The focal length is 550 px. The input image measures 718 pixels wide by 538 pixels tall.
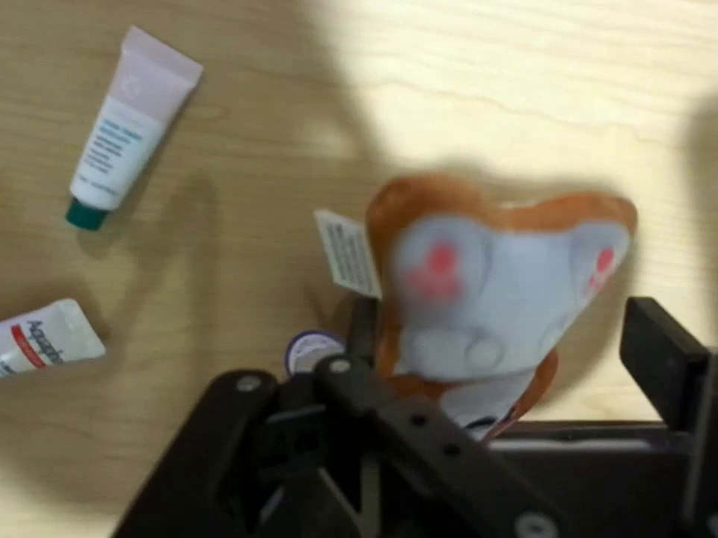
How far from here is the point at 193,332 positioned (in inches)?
9.39

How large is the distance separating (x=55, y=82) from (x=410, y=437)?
0.17m

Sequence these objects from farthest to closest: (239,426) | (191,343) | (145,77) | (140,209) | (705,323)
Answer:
(705,323) → (191,343) → (140,209) → (145,77) → (239,426)

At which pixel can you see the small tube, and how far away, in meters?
[124, 134], 0.194 meters

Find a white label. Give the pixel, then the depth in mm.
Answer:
[348, 251], 227 mm

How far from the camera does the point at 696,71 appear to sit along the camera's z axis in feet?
0.74

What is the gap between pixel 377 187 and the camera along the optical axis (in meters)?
0.23

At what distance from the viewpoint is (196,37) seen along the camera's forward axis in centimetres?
19.1

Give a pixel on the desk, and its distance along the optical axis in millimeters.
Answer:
(490,90), 215 millimeters

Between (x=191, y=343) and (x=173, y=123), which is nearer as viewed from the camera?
(x=173, y=123)

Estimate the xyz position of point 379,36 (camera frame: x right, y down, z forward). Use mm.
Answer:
(8, -85, 200)

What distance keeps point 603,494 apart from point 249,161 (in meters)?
0.17

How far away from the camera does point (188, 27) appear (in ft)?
0.62

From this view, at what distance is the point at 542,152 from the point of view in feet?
0.75

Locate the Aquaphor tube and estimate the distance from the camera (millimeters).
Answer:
(12, 347), 213 millimeters

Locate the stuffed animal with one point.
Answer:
(497, 299)

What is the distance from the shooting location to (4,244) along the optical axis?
0.21 metres

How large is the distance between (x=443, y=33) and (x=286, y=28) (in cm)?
5.7

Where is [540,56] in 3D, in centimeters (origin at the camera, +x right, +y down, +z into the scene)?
(7.2, -8.4, 21.2)

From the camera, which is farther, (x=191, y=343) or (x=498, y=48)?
(x=191, y=343)

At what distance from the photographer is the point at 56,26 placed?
7.24 inches

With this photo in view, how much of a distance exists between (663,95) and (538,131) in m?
0.06
